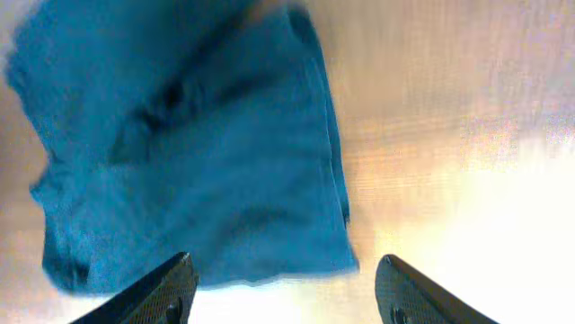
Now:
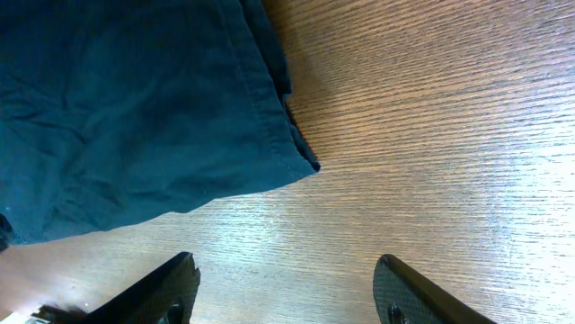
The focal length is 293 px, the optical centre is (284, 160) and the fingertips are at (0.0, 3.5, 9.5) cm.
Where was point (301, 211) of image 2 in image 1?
[339, 296]
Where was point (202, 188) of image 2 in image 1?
[274, 268]
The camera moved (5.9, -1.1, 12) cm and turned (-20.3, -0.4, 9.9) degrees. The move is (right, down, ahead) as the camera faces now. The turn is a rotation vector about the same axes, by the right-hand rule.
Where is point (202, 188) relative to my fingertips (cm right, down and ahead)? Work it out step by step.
Same point in image 1: (274, 268)
Lens distortion: small
With the camera's turn undone = (274, 268) rotated by (20.3, 0.4, -9.9) degrees = (286, 160)
Disparity in x = 286 - 202 = 84 px
Pixels from centre = 286 - 284 = 2 px
Depth = (focal length * move right - pixels from centre * move ahead) / disparity = (293 * 5.9 - 2 * 12) / 84 = (1728.7 - 24) / 84 = 1704.7 / 84 = 20.3 cm
Right of the camera = (x - centre x) * depth / focal length = (202 - 284) * 20.3 / 293 = -5.7 cm
Down from the camera = (y - centre y) * depth / focal length = (188 - 160) * 20.3 / 293 = 1.9 cm
Offset = (right, down, depth) - fingertips = (-5.7, 1.9, 20.3) - (0.0, 3.5, 9.5) = (-5.7, -1.6, 10.8) cm
Between the fingers? no
